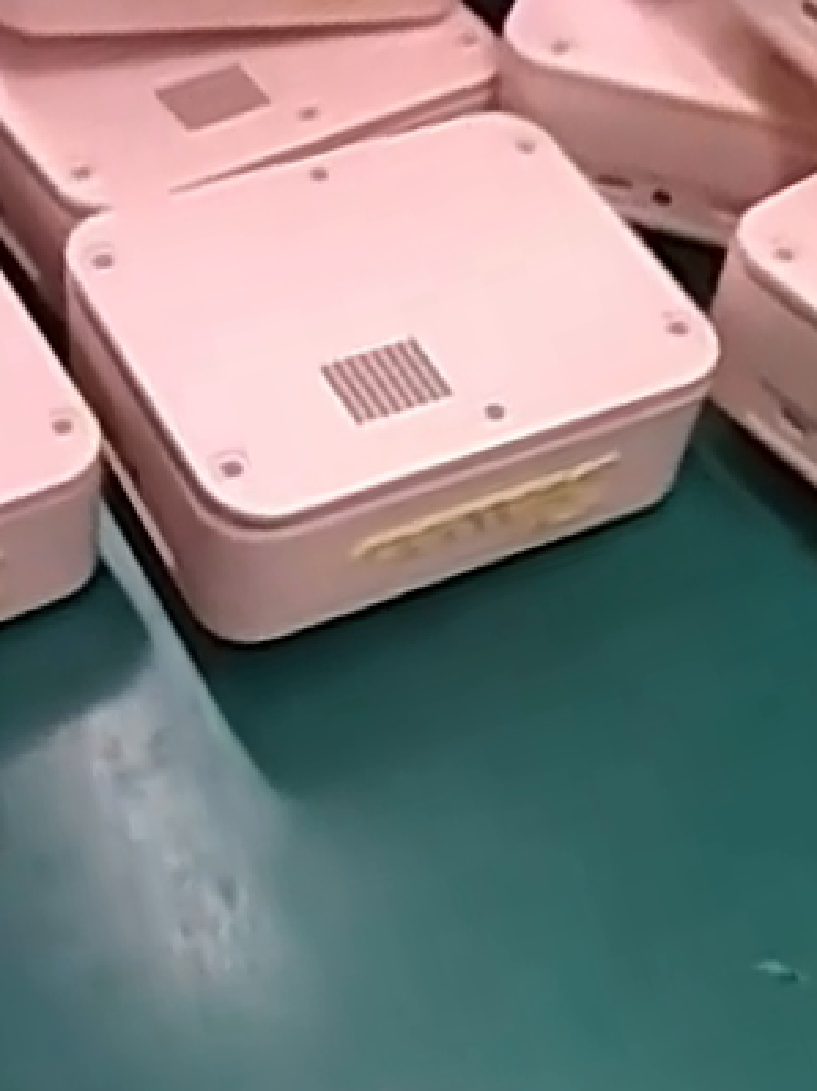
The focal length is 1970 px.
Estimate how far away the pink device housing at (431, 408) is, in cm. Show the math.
Opposite edges: (109, 458), (663, 264)
Real size: about 13.7 cm
Apparent size = sqrt((663 - 109)^2 + (458 - 264)^2) = 587 px
Depth = focal length * real size / apparent size = 1970 * 13.7 / 587 = 46.0 cm
